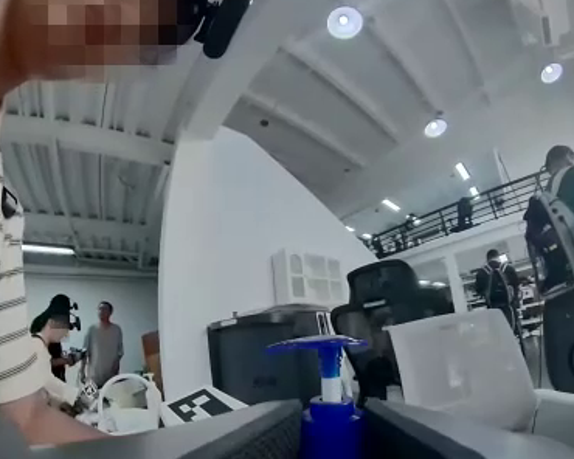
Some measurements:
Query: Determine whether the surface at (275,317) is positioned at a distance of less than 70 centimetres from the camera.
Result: Nope
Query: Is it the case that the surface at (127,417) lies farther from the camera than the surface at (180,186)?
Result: Nope
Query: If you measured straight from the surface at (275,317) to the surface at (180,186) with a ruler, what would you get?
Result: 102 centimetres
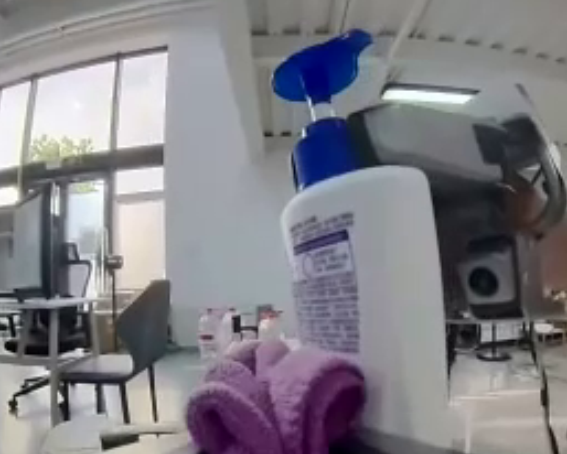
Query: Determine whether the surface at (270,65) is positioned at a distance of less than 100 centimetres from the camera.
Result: Nope
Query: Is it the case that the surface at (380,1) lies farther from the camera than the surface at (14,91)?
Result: Nope
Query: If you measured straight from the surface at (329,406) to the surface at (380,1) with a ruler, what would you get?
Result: 260 centimetres
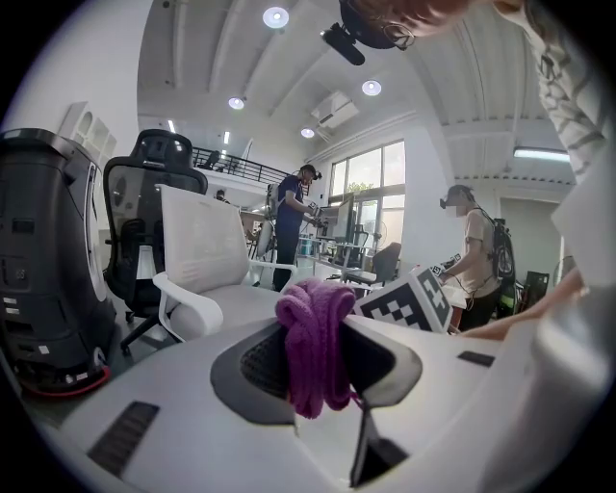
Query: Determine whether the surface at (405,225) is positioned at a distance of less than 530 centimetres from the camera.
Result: Yep
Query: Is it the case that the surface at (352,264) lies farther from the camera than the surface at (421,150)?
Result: Nope
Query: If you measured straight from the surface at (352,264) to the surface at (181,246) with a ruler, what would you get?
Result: 215 centimetres
